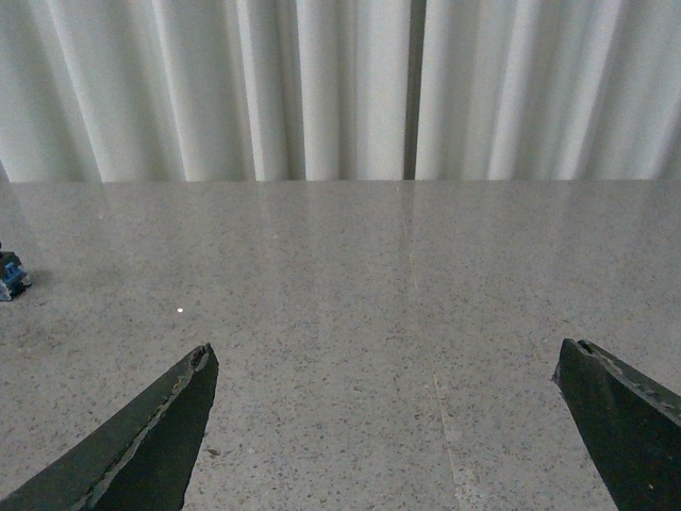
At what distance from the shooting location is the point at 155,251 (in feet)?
1.571

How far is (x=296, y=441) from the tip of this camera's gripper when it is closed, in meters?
0.194

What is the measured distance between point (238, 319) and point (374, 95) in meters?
0.418

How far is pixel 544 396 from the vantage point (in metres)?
0.295

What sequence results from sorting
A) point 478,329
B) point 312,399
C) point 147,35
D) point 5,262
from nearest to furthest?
point 312,399, point 478,329, point 5,262, point 147,35

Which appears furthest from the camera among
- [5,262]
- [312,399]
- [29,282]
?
[29,282]

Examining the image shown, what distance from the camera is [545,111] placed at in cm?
64.9

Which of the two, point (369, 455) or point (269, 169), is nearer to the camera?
point (369, 455)

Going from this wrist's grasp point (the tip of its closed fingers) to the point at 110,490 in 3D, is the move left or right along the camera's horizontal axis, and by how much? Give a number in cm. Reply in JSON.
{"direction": "left", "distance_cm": 4.2}

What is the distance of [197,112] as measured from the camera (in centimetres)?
64.7

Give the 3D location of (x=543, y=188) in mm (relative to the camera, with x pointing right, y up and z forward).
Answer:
(305, 108, 636)

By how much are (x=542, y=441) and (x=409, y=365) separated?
3.95 inches

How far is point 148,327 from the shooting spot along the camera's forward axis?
36.3 centimetres

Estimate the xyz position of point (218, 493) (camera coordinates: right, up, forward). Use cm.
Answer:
(-6.9, -13.2, 23.8)

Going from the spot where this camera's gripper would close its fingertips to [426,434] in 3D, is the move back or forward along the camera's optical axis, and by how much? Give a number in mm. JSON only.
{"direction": "forward", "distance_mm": 169}

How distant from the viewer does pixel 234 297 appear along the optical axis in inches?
15.74

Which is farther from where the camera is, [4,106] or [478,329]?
[4,106]

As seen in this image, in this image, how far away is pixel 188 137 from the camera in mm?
658

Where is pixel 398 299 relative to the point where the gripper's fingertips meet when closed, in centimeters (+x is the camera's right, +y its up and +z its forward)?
(4.6, -1.4, 29.6)

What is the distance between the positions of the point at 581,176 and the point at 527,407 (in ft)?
1.758

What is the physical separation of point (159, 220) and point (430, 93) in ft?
1.384

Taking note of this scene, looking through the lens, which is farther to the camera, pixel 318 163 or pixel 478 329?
pixel 318 163

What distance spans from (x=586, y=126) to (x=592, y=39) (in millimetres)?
119

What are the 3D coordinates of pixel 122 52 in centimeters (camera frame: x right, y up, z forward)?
(-32.2, 30.7, 61.9)

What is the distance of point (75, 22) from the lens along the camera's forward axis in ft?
1.883

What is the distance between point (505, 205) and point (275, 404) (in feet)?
1.424

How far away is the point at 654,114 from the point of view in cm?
63.3
